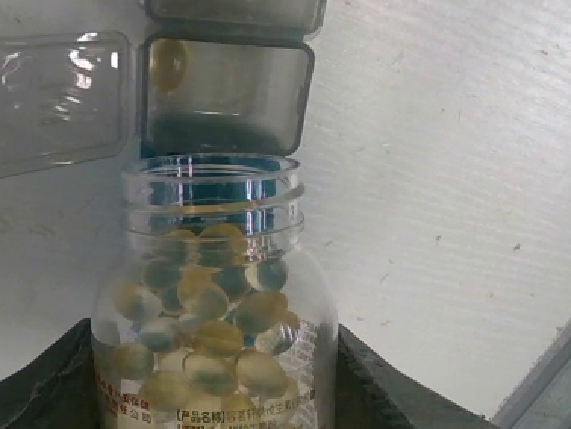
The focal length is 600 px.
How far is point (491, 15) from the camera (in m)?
0.153
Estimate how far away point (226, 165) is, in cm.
11.4
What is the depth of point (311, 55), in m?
0.133
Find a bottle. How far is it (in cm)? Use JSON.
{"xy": [214, 323], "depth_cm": 10.4}
